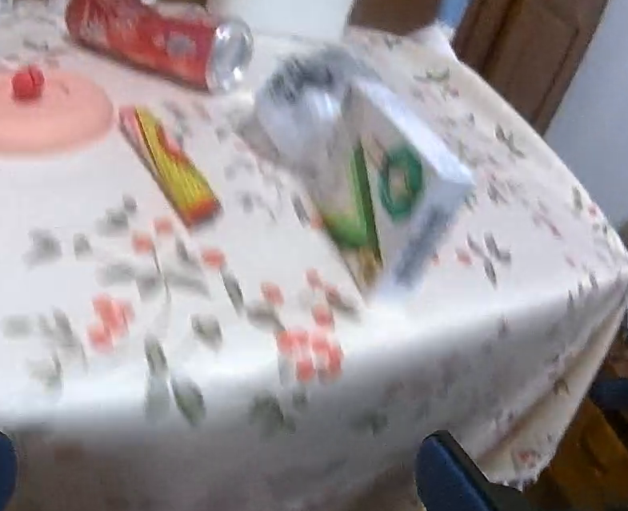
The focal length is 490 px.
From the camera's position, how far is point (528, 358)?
354mm

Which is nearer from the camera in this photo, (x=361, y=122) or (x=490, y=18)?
(x=361, y=122)

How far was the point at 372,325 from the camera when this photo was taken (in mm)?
214

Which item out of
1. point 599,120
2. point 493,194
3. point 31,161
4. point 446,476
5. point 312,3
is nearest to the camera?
point 446,476

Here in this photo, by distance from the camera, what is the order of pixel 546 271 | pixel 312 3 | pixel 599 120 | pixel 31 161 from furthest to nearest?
pixel 599 120 → pixel 312 3 → pixel 546 271 → pixel 31 161

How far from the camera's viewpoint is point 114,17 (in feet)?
1.038

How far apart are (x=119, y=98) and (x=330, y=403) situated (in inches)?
9.21

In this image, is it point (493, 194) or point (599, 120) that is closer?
point (493, 194)

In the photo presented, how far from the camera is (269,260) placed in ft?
0.719

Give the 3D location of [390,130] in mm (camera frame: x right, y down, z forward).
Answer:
(34, -53, 206)

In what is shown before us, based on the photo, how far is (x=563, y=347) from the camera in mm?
410

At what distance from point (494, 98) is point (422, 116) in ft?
0.437

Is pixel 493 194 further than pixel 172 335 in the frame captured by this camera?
Yes

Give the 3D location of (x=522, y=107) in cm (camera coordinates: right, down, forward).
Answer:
(54.2, -37.8, 114.6)

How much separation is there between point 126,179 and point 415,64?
508mm

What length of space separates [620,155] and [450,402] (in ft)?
4.016

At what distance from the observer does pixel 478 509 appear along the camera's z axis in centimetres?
8.1

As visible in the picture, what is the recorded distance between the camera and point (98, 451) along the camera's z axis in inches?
5.88

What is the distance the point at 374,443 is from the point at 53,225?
0.216 meters

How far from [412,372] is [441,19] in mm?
567

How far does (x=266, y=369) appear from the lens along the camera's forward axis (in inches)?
6.88

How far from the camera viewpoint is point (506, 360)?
0.316m

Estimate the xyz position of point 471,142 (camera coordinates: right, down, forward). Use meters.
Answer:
(0.164, -0.116, 0.480)
